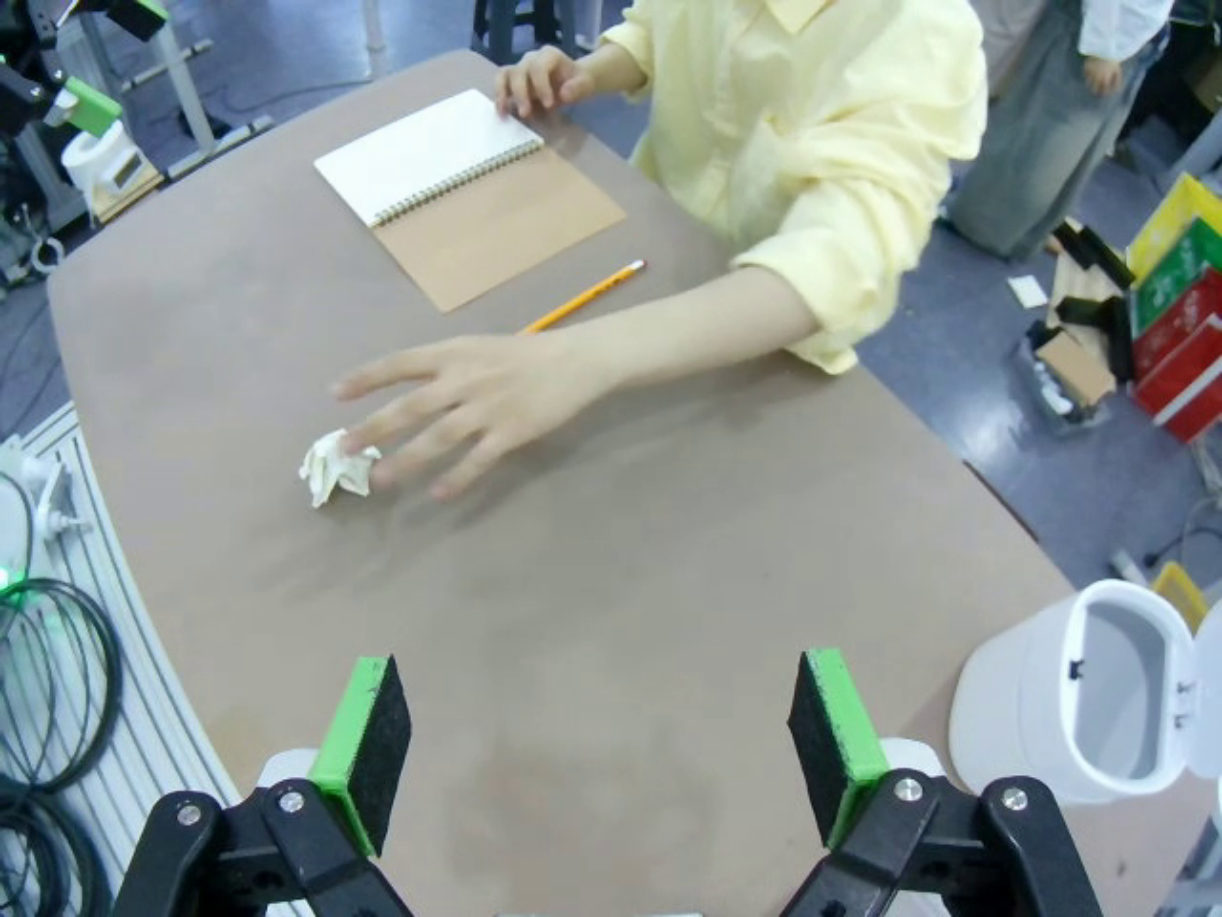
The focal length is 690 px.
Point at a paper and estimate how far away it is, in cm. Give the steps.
Location: (325, 469)
Endpoints: (326, 436), (352, 492)
Apparent span = √((352 − 326)² + (492 − 436)²) = 62 px
Actual span ≈ 4.5 cm
Distance = focal length × actual span ÷ apparent span = 690 × 4.5 ÷ 62 = 50.1 cm
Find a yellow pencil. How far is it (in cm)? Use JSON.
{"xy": [634, 268], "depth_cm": 59.6}
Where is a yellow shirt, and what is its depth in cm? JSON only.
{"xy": [812, 123], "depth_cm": 52.2}
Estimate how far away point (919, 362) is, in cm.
173.5
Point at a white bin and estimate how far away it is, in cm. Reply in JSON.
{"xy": [1093, 698], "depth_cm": 41.3}
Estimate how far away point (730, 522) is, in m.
0.501
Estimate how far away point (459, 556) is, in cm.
47.5
